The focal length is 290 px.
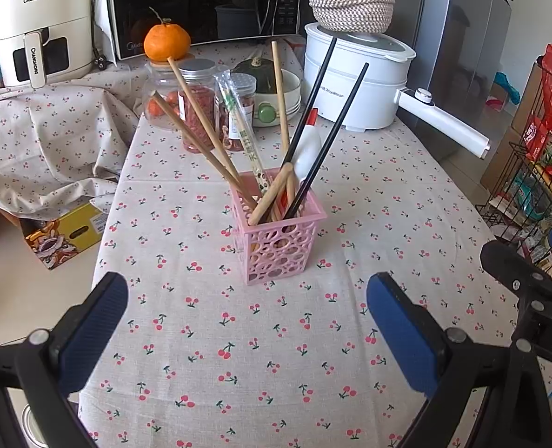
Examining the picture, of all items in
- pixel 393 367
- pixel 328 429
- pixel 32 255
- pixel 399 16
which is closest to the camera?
pixel 328 429

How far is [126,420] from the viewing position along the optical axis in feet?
0.62

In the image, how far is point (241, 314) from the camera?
0.28 metres

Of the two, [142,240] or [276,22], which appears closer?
[142,240]

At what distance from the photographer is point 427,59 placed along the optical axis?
532 millimetres

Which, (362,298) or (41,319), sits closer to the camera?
(362,298)

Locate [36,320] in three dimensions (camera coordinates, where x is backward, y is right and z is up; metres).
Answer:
(-0.485, -0.568, -0.259)

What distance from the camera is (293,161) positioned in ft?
0.87

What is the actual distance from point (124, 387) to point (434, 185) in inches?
21.32

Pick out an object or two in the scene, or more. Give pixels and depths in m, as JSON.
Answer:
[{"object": "pink perforated holder", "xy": [280, 235], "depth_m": 0.255}, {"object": "air fryer", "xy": [43, 23], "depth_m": 0.304}, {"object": "cherry-print tablecloth", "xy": [240, 367], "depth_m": 0.247}, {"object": "orange", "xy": [167, 42], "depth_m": 0.375}, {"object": "white spoon", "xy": [308, 154], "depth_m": 0.258}]

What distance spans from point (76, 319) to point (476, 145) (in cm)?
56.3

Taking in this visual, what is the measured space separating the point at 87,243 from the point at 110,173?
208 mm

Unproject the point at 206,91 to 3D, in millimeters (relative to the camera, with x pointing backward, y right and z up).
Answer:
(-374, -98, 192)

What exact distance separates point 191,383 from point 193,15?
2.057ft

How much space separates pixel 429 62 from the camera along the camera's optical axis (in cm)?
53.3

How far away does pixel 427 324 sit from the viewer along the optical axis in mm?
78

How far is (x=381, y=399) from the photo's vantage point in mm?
231

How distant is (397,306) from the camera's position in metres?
0.09
